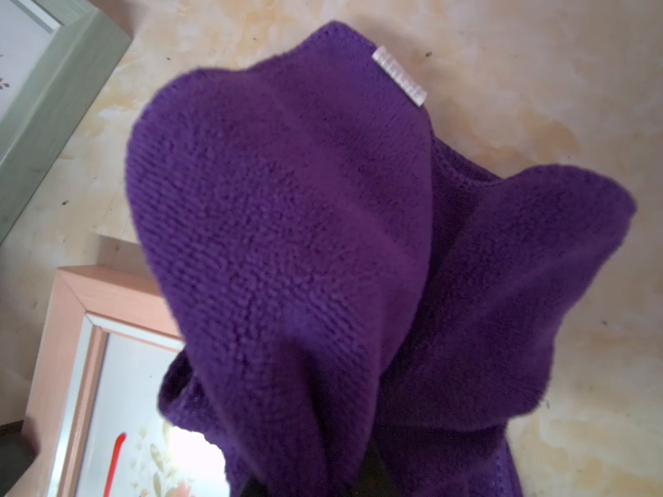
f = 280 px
Seen from the camera, pixel (515, 125) lies at a depth of 13.2cm.
From the viewpoint of this photo, pixel (456, 111) is 13.4cm away.
From the viewpoint of this photo, pixel (615, 67) is 13.1cm away.
Measured from the camera, pixel (18, 281) sits behind pixel (154, 300) by 2.0cm.
